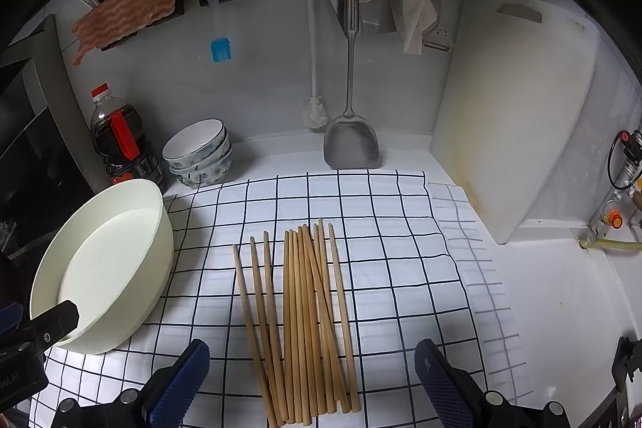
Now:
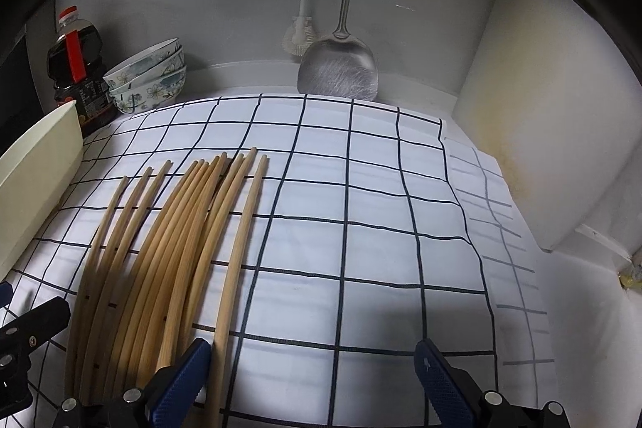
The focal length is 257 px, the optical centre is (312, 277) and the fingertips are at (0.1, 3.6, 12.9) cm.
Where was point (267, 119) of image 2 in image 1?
[318, 193]
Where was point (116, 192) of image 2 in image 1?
[234, 256]
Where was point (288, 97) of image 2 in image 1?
[326, 174]
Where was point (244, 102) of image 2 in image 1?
[297, 180]
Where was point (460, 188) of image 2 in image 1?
[441, 219]
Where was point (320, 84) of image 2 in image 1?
[339, 155]
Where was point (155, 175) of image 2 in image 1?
[261, 242]
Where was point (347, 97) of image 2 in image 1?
[362, 167]
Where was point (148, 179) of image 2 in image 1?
[255, 245]
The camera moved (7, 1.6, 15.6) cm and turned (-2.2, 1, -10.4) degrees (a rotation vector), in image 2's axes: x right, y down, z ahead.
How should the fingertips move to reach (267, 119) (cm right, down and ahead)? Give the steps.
Match in image 1: (318, 193)
Lens distortion: too large to triangulate
Estimated depth ≈ 21.1 cm
Right of the camera ≈ -4.3 cm
Down from the camera ≈ -15.2 cm
Offset = (right, down, depth) − fingertips = (-4.3, -15.2, 21.1) − (0.1, 3.6, 12.9) = (-4.4, -18.8, 8.2) cm
Between the fingers? no
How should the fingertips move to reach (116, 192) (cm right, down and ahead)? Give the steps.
Match in image 1: (234, 256)
Lens distortion: too large to triangulate
Estimated depth ≈ 16.4 cm
Right of the camera ≈ -16.9 cm
Down from the camera ≈ -7.3 cm
Offset = (right, down, depth) − fingertips = (-16.9, -7.3, 16.4) − (0.1, 3.6, 12.9) = (-17.0, -10.9, 3.5) cm
Between the fingers? no
